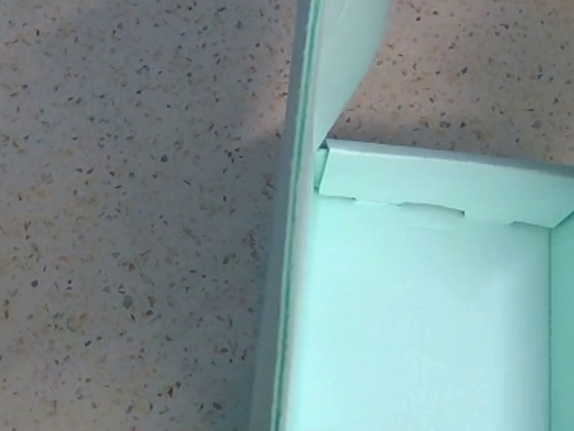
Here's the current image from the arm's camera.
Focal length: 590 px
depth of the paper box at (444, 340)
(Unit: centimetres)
23.5 cm
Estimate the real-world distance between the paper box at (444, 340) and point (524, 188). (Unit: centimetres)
6.5 cm
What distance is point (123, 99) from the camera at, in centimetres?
25.8 cm
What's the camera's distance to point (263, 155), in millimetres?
254 mm
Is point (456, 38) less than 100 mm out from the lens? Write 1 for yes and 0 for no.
0
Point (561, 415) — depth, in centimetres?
22.3 cm
